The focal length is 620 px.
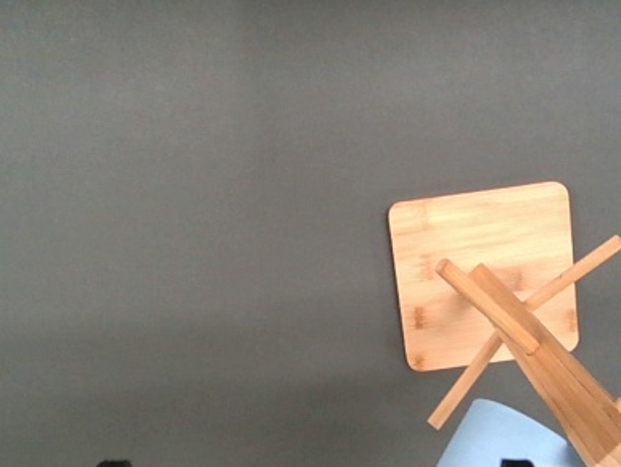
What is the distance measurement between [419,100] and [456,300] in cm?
18.3

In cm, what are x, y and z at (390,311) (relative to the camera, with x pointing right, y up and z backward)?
(7.5, -7.4, -58.0)

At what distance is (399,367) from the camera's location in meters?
0.59

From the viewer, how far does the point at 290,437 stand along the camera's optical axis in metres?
0.60

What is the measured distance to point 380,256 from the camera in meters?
0.57

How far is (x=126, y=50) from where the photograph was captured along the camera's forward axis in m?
0.57

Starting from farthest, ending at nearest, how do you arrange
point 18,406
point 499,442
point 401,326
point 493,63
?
point 18,406 → point 401,326 → point 493,63 → point 499,442

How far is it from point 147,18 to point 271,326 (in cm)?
29.7

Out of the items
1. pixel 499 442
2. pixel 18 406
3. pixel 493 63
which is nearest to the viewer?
pixel 499 442

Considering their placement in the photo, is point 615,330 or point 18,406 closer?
point 615,330

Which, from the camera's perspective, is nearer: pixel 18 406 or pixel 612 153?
pixel 612 153

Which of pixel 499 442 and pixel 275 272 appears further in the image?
pixel 275 272

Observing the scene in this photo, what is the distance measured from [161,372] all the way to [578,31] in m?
0.49

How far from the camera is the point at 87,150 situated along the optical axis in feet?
1.91

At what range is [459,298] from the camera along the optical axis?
562 mm

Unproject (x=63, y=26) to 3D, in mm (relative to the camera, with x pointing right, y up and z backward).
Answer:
(-217, 181, -567)

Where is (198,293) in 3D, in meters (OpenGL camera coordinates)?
(-0.104, -0.057, -0.592)

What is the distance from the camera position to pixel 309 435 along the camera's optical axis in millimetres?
604

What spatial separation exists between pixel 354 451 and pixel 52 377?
30.5 centimetres

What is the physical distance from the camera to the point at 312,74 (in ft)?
1.82

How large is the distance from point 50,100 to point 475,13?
0.38m

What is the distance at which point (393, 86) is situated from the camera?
1.812 feet

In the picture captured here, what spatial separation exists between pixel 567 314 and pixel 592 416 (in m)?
0.32
